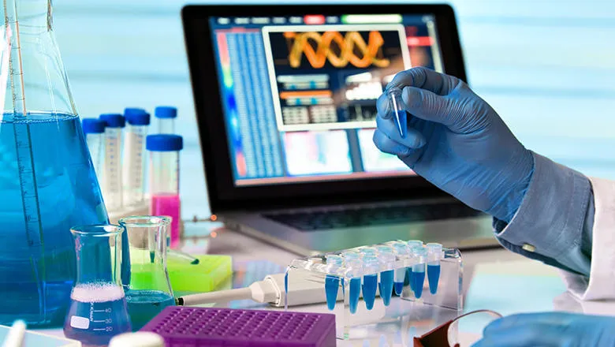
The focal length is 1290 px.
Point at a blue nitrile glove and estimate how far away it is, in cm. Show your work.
Position in the image: (456, 142)
Opposite edges: (388, 85), (522, 199)
Span in the image = √((522 − 388)² + (199 − 85)²) = 176 px
True span ≈ 16.0 cm
Depth = focal length × true span ÷ span in the image = 1290 × 16.0 ÷ 176 = 117.3 cm
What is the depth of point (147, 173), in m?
1.359
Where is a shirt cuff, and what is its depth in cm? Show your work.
Position in the image: (549, 214)
Opposite edges: (530, 255), (569, 169)
Span in the image = √((569 − 530)² + (255 − 169)²) = 94 px
True span ≈ 8.7 cm
Depth = focal length × true span ÷ span in the image = 1290 × 8.7 ÷ 94 = 119.4 cm
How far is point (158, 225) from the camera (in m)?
1.010
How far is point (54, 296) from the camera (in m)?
1.002
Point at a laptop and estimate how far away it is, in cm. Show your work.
Position in the image: (317, 122)
Opposite edges: (206, 6), (461, 248)
Span in the image = √((461 − 206)² + (248 − 6)²) = 352 px
True span ≈ 39.2 cm
Depth = focal length × true span ÷ span in the image = 1290 × 39.2 ÷ 352 = 143.7 cm
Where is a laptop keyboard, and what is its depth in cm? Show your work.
Position in the image: (372, 216)
Opposite edges: (265, 216), (481, 213)
Span in the image = √((481 − 265)² + (216 − 213)²) = 216 px
True span ≈ 23.1 cm
Depth = focal length × true span ÷ span in the image = 1290 × 23.1 ÷ 216 = 138.0 cm
